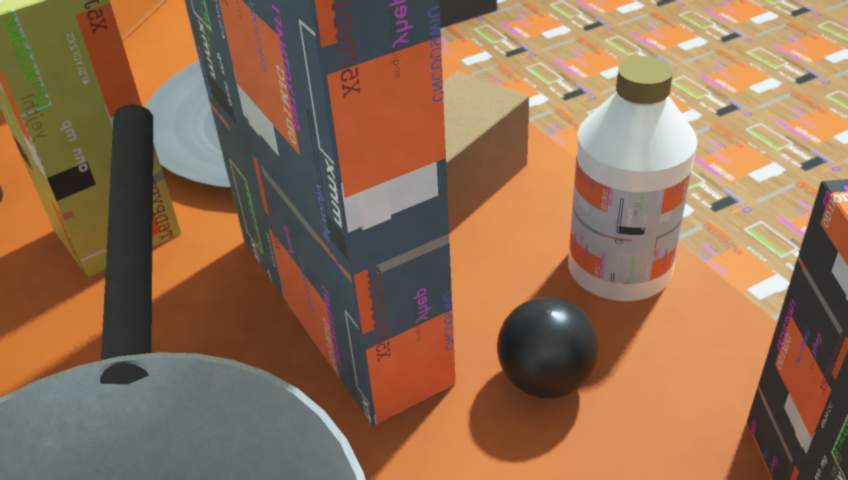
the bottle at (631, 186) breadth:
6.6 cm
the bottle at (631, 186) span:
15.3 cm
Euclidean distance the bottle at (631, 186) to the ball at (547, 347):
10.7 cm
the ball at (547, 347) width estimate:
5.5 cm
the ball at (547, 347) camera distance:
46.2 cm
